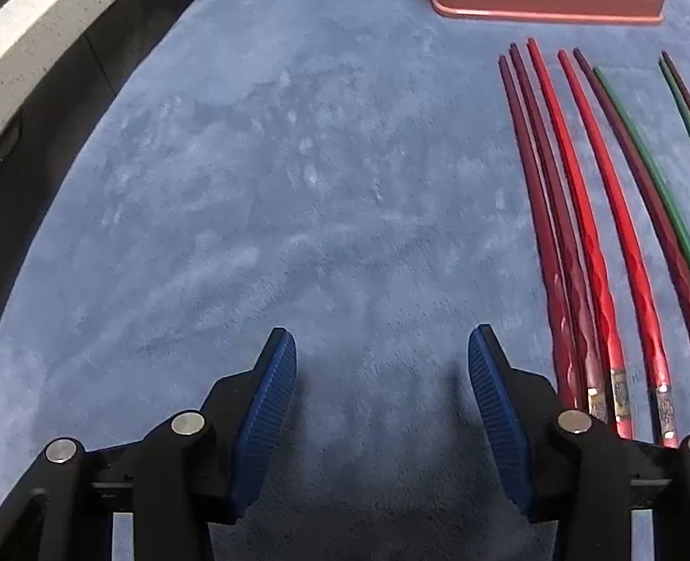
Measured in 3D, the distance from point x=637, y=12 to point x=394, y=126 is 22.1 centimetres.
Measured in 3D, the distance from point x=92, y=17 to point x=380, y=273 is 31.8 centimetres.
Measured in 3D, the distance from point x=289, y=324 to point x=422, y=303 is 5.2 centimetres.
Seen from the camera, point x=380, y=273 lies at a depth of 17.8 centimetres.
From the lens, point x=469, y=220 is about 18.4 centimetres away.
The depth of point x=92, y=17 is 27.8 centimetres.
